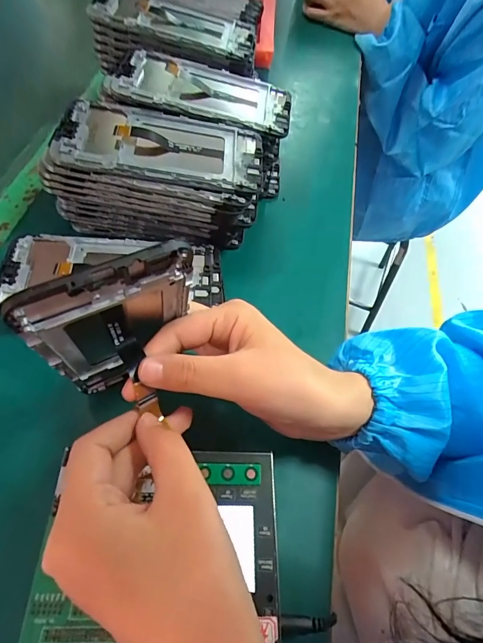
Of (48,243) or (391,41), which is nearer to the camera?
(48,243)

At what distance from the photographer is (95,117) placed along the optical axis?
0.303 m

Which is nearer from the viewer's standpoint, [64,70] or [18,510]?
[18,510]

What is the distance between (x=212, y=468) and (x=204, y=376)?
0.070m

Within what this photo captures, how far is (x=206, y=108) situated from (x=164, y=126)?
1.93 inches

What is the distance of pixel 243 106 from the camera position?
0.347 metres

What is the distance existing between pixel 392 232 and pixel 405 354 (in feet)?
2.272

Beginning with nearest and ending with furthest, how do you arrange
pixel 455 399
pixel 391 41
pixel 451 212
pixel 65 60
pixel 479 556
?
pixel 455 399
pixel 479 556
pixel 65 60
pixel 391 41
pixel 451 212

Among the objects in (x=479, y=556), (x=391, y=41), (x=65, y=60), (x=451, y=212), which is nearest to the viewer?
(x=479, y=556)

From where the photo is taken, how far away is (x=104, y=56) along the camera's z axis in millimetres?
379

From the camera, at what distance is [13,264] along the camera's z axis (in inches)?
11.30

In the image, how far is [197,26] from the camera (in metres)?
0.383

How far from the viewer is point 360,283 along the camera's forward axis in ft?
4.664

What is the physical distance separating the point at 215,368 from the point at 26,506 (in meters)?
0.157

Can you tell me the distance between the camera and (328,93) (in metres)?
0.518

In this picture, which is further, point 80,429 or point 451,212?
point 451,212

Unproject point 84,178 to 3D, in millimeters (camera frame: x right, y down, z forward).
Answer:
(-118, -108, 282)

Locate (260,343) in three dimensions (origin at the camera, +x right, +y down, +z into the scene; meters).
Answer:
(0.010, 0.012, 0.205)

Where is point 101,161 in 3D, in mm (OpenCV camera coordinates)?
(-103, -117, 275)

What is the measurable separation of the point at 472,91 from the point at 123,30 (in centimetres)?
48.2

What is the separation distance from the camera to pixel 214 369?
0.622ft

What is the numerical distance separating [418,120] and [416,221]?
25.4 cm

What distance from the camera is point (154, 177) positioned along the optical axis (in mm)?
281
